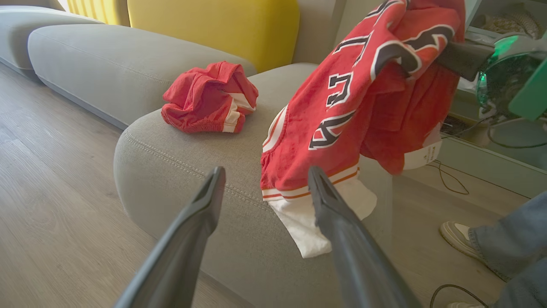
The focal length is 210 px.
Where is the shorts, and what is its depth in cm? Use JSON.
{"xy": [210, 98], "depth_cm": 37.5}
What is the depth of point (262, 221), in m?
0.310
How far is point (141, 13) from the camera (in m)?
1.362
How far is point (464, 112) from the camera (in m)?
1.182
